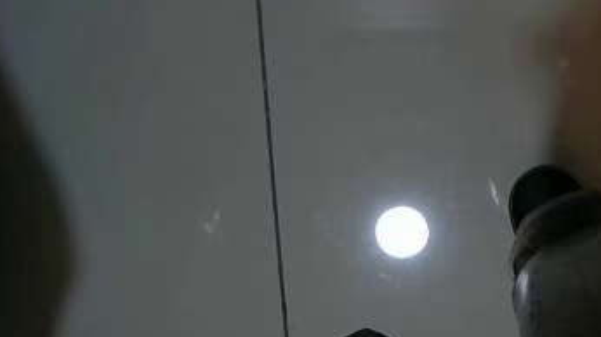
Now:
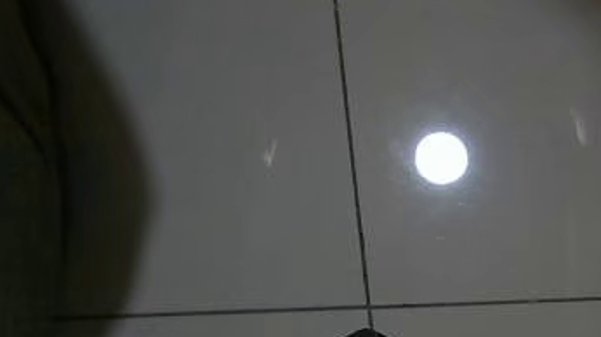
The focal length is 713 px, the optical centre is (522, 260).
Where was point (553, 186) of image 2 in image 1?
[472, 261]
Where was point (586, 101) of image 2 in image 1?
[503, 181]
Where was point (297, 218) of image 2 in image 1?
[221, 287]
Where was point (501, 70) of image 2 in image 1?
[422, 150]
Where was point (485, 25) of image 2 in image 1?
[407, 107]
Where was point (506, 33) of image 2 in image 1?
[427, 116]
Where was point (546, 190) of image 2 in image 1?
[465, 265]
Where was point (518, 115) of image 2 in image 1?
[438, 193]
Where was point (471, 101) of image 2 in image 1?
[393, 178]
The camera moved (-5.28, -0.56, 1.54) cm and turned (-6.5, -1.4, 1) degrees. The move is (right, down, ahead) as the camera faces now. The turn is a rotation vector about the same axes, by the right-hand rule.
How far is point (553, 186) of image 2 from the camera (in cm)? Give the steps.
Same point in image 1: (472, 261)
Lens distortion: small
With the camera's turn undone = (472, 261) rotated by (6.5, 1.4, -1) degrees = (489, 181)
Shift in x = 489 - 553 = -64 px
Pixels from centre = 489 - 522 = -33 px
Depth = (focal length * move right - pixels from centre * move ahead) / shift = (713 * (-5.28) - (-33) * 1.54) / (-64) = (-3764.64 - (-50.82)) / (-64) = -3713.82 / (-64) = 58.0 cm
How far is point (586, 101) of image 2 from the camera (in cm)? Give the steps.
Same point in image 1: (503, 181)
Lens distortion: small
With the camera's turn undone = (503, 181) rotated by (6.5, 1.4, -1) degrees = (518, 98)
Shift in x = 518 - 586 = -68 px
Pixels from centre = 518 - 522 = -4 px
Depth = (focal length * move right - pixels from centre * move ahead) / shift = (713 * (-5.28) - (-4) * 1.54) / (-68) = (-3764.64 - (-6.16)) / (-68) = -3758.48 / (-68) = 55.3 cm
